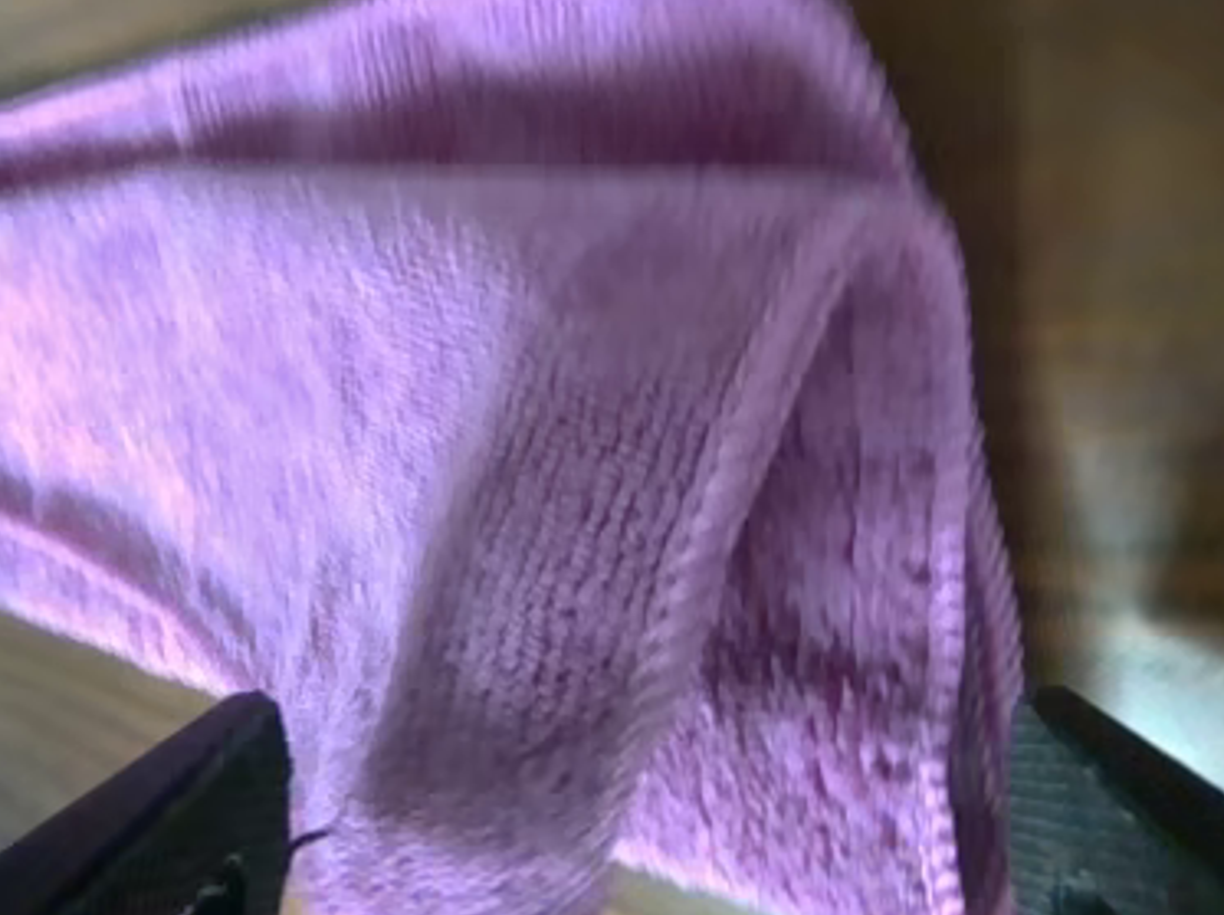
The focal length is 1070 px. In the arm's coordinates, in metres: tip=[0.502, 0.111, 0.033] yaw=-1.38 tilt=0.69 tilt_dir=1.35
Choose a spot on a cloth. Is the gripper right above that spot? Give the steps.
Cloth: at (369, 352)
Spot straight below the gripper: (636, 769)
Offset right in the picture ≈ -0.063 m
Offset up in the picture ≈ 0.029 m
Picture right, in the arm's axes = (cos(yaw), sin(yaw)) = (cos(-1.38), sin(-1.38)) = (0.190, -0.982)
Picture up, in the arm's axes = (-sin(yaw), cos(yaw)) = (0.982, 0.190)
Move = offset right × picture right + offset up × picture up = -0.063 × (0.190, -0.982) + 0.029 × (0.982, 0.190) = (0.017, 0.067) m
New position = tip + move = (0.502, 0.111) + (0.017, 0.067) = (0.519, 0.178) m
Length of the move = √(0.017² + 0.067²) = 0.069 m
Lined up (within 0.02 m)? 0.069 ≥ 0.02, so no
